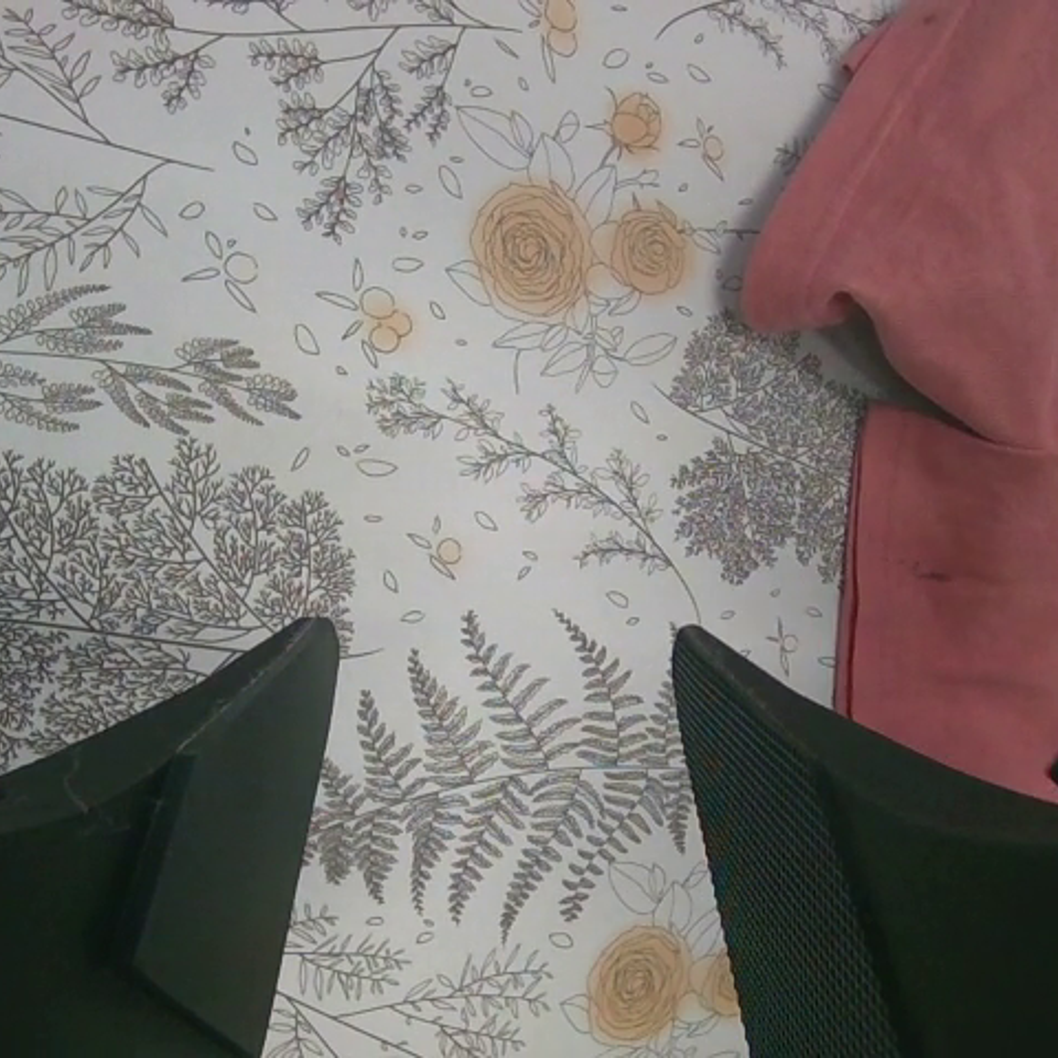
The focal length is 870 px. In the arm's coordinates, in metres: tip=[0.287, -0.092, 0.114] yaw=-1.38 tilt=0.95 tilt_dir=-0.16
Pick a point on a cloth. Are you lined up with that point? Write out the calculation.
Cloth: pixel (1034, 549)
Where the gripper would land, going straight down: (347, 598)
Offset right in the picture ≈ 0.246 m
Offset up in the picture ≈ 0.014 m
Picture right, in the arm's axes = (cos(yaw), sin(yaw)) = (cos(-1.38), sin(-1.38)) = (0.190, -0.982)
Picture up, in the arm's axes = (-sin(yaw), cos(yaw)) = (0.982, 0.190)
Move = offset right × picture right + offset up × picture up = 0.246 × (0.190, -0.982) + 0.014 × (0.982, 0.190) = (0.060, -0.239) m
Target = tip + move = (0.287, -0.092) + (0.060, -0.239) = (0.347, -0.331) m
Length of the move = √(0.060² + (-0.239)²) = 0.246 m
Lined up (within 0.02 m)? 0.246 ≥ 0.02, so no
